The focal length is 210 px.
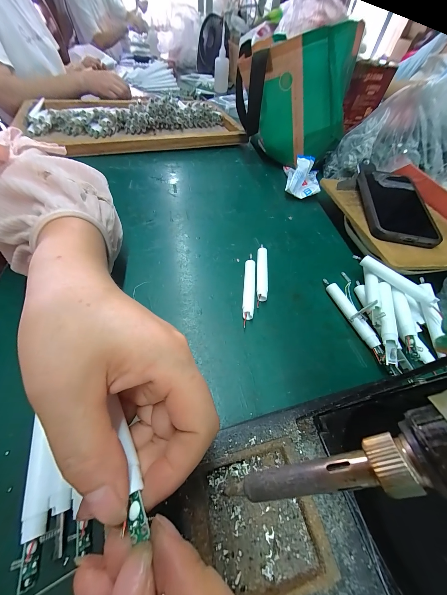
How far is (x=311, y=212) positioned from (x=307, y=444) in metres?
0.34

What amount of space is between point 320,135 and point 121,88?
0.61 m

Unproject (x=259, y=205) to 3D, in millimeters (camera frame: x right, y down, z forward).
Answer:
(61, -155, 357)

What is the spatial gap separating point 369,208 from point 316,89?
25.7 cm

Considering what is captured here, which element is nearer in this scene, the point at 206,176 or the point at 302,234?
the point at 302,234

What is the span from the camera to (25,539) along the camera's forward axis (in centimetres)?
11.8

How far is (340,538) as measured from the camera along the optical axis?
0.416 feet

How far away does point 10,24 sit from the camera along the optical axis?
1.933 ft

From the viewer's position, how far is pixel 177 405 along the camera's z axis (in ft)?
0.31

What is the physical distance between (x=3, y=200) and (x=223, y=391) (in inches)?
9.61

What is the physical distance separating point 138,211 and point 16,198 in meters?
0.16

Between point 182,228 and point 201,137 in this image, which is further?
point 201,137

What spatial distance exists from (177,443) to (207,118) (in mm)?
697

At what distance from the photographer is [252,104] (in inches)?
15.65

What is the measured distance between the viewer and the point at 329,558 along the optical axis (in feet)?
0.39

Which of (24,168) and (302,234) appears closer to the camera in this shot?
(24,168)

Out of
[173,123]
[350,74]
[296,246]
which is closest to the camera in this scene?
[296,246]

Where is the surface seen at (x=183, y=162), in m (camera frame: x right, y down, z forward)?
(-0.083, -0.284, 0.441)

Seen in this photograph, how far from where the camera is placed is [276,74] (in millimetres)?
338

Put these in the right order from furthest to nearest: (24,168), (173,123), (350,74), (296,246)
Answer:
(173,123) → (350,74) → (296,246) → (24,168)

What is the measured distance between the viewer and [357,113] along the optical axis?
49.6 centimetres

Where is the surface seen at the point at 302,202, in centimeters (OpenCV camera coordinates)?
(14.0, -16.8, 37.4)

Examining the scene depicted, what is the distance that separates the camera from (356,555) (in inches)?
4.85
